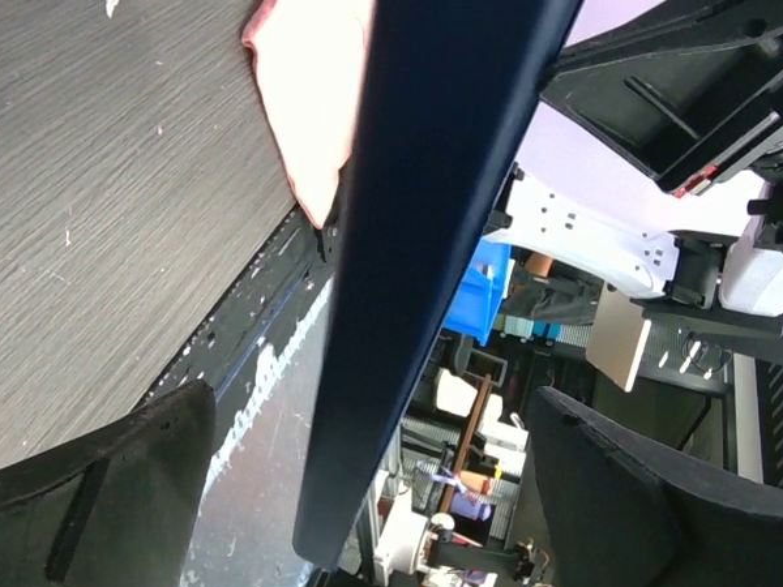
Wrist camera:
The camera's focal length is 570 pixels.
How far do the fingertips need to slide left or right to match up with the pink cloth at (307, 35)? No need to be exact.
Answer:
5 centimeters to the left.
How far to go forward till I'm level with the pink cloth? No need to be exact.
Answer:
Approximately 34 centimeters.
